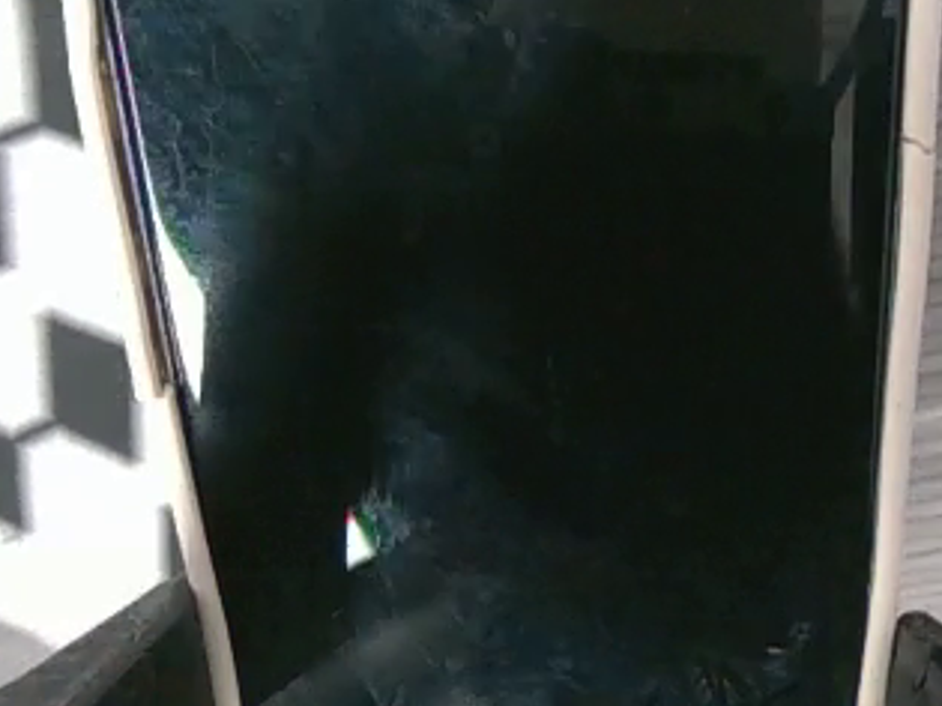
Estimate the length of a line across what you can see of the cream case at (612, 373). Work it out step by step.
Physical size ≈ 7.7 cm
Edges: (139, 373), (913, 373)
Apparent size = 913 - 139 = 774 px
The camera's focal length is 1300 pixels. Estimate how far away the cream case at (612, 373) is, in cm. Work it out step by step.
Distance = focal length × physical size / apparent size = 1300 × 7.7 / 774 = 12.9 cm
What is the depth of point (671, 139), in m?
0.118
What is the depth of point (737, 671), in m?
0.141
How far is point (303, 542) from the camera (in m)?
0.135
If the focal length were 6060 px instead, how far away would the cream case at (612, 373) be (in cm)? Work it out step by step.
Distance = focal length × physical size / apparent size = 6060 × 7.7 / 774 = 60.3 cm
